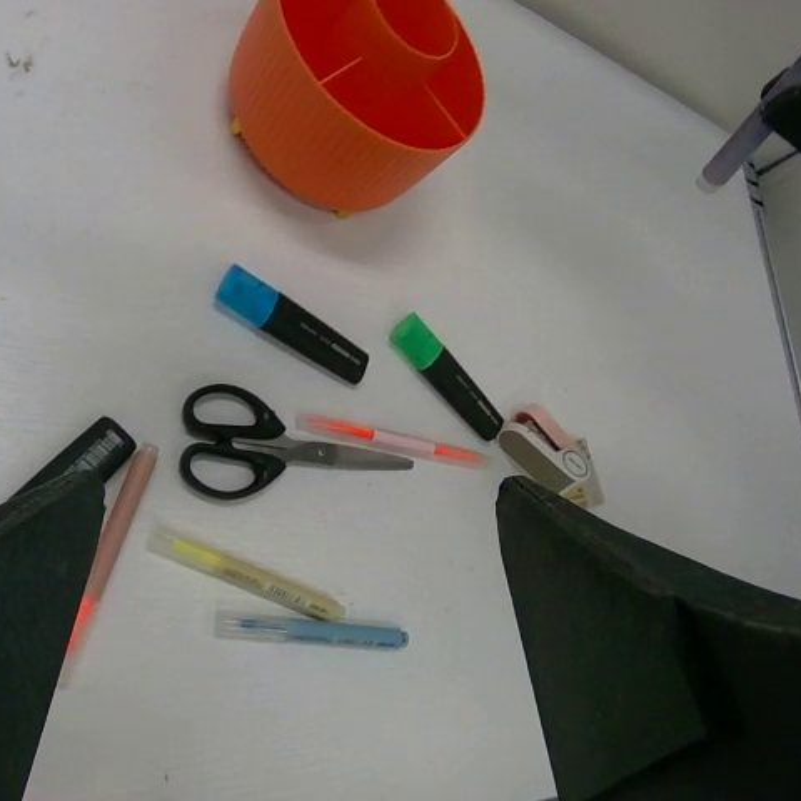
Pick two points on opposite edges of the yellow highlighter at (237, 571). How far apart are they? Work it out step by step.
Physical span ≈ 11.7 cm
Edge pixels: (150, 535), (342, 616)
Span in pixels = √((342 - 150)² + (616 - 535)²) = 208 px
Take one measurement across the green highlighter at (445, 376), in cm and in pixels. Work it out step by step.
Physical span ≈ 10.6 cm
Edge pixels: (399, 322), (496, 434)
Span in pixels = √((496 - 399)² + (434 - 322)²) = 148 px
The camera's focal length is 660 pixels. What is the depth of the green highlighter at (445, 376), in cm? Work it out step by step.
Distance = focal length × physical span / span in pixels = 660 × 10.6 / 148 = 47.3 cm
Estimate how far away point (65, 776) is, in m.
0.288
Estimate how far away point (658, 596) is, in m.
0.079
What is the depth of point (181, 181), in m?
0.396
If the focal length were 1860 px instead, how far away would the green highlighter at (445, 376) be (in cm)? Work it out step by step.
Distance = focal length × physical span / span in pixels = 1860 × 10.6 / 148 = 133.2 cm
